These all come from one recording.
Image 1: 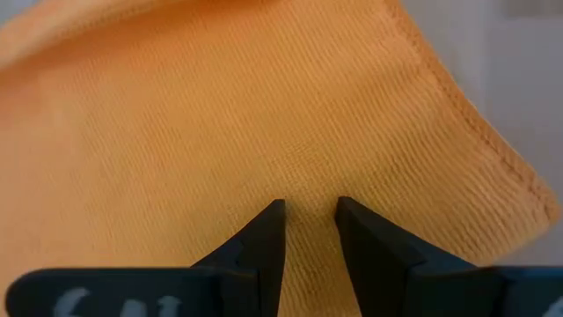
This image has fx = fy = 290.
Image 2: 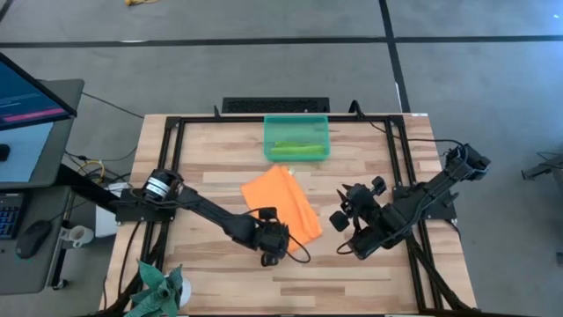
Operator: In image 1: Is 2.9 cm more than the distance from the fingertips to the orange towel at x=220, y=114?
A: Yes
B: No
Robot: B
